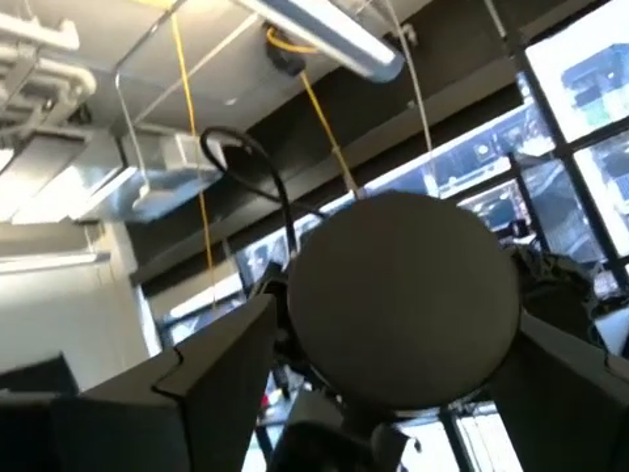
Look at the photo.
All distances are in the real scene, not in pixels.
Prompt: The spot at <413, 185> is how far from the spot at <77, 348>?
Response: 3.70 meters

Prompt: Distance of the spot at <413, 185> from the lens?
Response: 3.41 meters

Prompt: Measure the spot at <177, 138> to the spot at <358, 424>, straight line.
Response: 3.67 meters

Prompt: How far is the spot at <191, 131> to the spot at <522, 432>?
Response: 3.91 meters

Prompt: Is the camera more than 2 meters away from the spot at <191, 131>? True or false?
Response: true

